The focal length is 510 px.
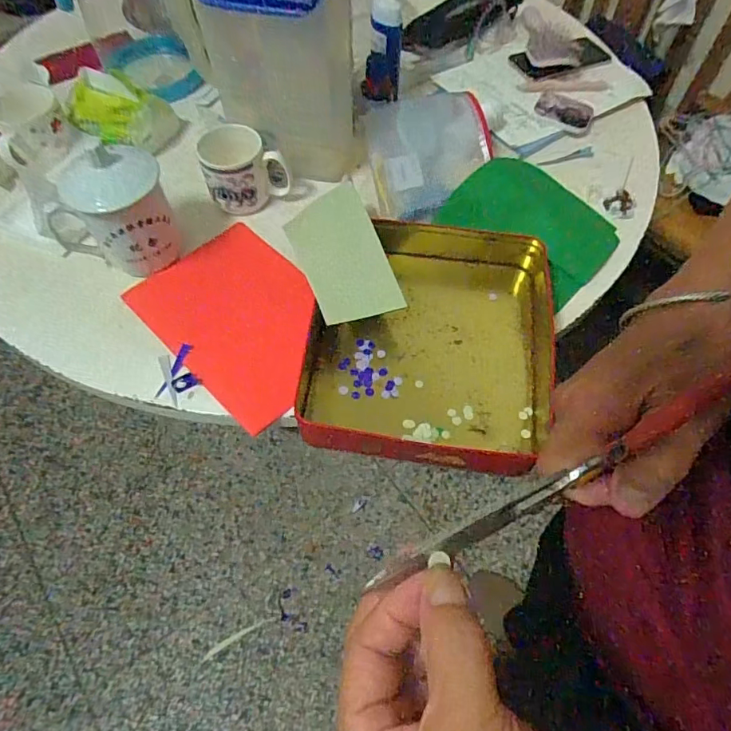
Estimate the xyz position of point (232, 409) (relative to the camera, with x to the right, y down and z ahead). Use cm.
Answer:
(-13.7, 4.6, 52.0)

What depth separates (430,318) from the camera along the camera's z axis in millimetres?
578

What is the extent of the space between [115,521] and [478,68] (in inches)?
45.93

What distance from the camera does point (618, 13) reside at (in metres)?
1.34

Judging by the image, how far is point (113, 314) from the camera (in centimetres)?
57.7

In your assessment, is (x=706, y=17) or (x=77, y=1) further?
(x=706, y=17)

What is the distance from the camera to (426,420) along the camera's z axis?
20.27 inches

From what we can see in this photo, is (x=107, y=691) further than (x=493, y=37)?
Yes

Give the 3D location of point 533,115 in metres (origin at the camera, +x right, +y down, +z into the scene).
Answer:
(0.247, -0.368, 0.745)

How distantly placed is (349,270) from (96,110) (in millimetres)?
426

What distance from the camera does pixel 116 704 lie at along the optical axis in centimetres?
97.4

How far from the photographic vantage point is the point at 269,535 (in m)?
1.14

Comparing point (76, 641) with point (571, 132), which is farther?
point (76, 641)

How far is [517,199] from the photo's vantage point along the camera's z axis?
25.70 inches

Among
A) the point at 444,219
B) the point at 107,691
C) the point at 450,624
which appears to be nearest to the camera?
the point at 450,624

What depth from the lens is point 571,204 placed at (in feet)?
2.18

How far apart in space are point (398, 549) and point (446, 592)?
0.98 m

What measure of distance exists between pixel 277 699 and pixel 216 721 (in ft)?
0.38

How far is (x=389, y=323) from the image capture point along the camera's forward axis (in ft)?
1.86

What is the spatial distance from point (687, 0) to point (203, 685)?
1.71 meters

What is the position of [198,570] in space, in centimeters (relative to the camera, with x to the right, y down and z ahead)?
(-36.2, 44.5, 109.6)

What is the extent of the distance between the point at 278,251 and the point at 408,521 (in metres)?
0.75

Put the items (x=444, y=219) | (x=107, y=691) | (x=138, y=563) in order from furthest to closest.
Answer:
1. (x=138, y=563)
2. (x=107, y=691)
3. (x=444, y=219)
